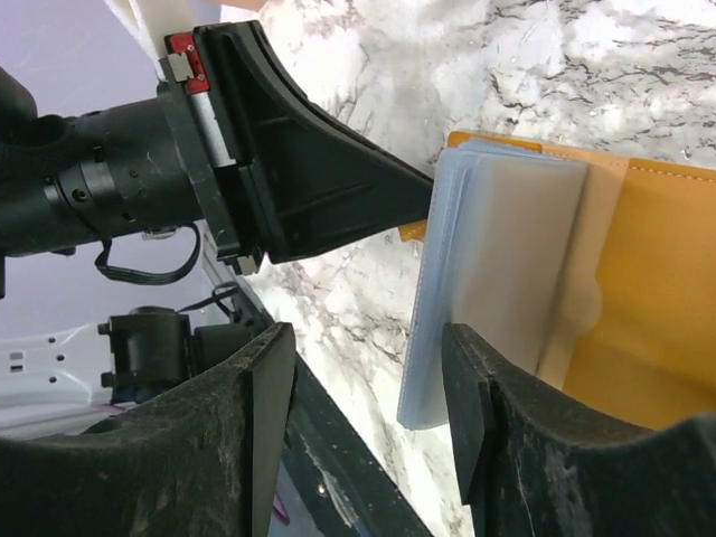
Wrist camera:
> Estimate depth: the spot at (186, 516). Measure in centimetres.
Maybe 6.8 centimetres.
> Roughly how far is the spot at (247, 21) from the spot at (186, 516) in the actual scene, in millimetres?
Looks like 190 millimetres.
